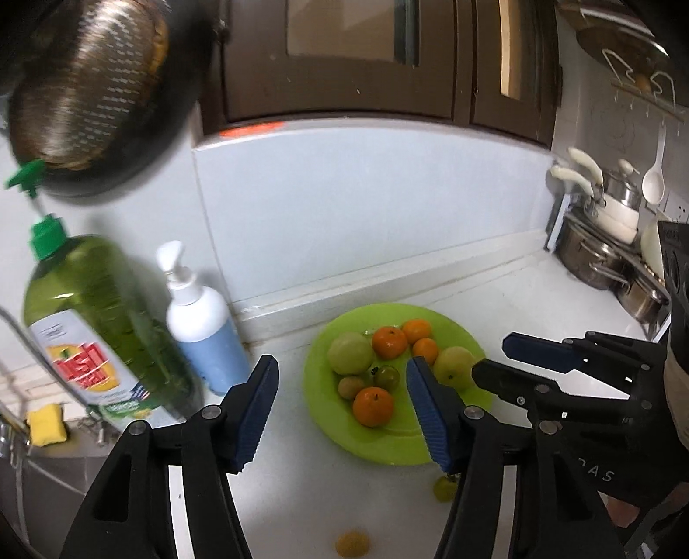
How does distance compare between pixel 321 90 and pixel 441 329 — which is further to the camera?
pixel 441 329

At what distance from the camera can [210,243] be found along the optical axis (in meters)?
0.255

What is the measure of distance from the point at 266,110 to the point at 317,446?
1.215 ft

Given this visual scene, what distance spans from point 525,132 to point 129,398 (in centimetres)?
77.2

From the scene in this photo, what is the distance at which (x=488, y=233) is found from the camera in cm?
44.7

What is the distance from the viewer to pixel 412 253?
39.1cm

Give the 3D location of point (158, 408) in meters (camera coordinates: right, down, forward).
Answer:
(-0.169, 0.115, 0.179)

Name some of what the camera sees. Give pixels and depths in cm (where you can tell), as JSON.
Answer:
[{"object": "small green fruit", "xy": [386, 378], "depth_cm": 26.7}, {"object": "green dish soap bottle", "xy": [96, 328]}, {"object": "yellow-green fruit", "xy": [455, 367], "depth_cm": 25.4}, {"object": "large green apple", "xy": [350, 353], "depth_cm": 27.2}, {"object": "lime green plate", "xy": [332, 415], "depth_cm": 24.2}]

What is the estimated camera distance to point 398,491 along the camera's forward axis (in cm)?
18.9

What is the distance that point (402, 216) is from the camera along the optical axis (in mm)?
344

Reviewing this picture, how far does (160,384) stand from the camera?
7.08 inches

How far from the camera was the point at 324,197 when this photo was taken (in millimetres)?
284

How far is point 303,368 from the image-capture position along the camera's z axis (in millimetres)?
283

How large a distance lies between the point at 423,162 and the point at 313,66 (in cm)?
18.4

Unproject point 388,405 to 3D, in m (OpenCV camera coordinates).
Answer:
(0.042, 0.121, 0.234)

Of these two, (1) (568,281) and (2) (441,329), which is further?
(1) (568,281)

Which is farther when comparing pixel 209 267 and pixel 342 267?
pixel 342 267

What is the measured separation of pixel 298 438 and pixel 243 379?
86 millimetres
